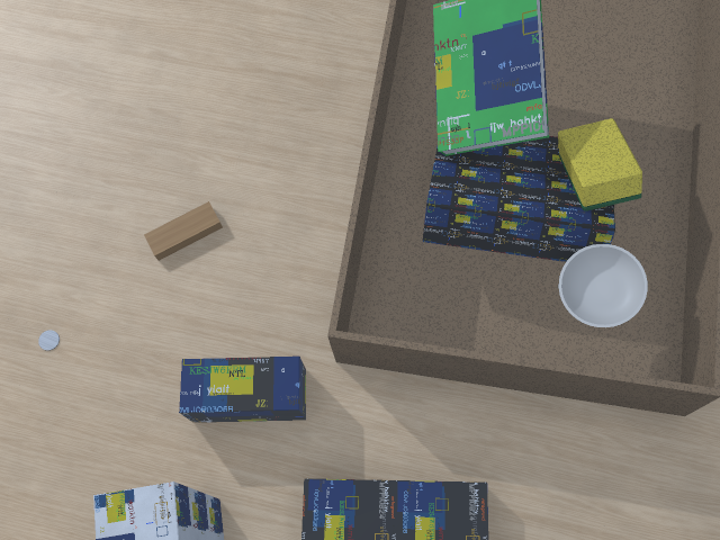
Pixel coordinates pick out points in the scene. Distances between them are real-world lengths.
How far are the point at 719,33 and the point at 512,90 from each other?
0.933ft

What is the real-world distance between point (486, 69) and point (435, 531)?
0.509 m

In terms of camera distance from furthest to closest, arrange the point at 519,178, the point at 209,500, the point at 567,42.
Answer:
1. the point at 567,42
2. the point at 519,178
3. the point at 209,500

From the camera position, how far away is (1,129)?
1136 millimetres

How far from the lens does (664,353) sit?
994 mm

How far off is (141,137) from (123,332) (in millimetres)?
261

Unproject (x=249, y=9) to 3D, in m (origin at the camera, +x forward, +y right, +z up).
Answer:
(1.180, -0.151, 0.356)

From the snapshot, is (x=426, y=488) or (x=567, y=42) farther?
(x=567, y=42)

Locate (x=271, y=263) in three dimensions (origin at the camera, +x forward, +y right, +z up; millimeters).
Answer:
(1056, -108, 8)

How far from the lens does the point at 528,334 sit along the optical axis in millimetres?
1009

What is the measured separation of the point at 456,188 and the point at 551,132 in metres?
0.208

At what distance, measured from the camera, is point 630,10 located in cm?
114.6

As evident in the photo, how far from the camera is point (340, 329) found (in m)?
0.938

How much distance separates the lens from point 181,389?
94.1cm

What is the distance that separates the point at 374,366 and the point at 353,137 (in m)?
0.303

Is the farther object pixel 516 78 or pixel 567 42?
pixel 567 42

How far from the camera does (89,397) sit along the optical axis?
1.012 m

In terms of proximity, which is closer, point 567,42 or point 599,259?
point 599,259

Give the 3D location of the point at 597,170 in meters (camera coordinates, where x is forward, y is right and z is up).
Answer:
(0.921, 0.254, 0.106)

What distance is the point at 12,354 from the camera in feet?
3.392

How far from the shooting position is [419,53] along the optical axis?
1.140 metres

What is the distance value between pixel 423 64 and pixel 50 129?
1.634ft

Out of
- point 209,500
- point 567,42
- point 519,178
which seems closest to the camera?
point 209,500
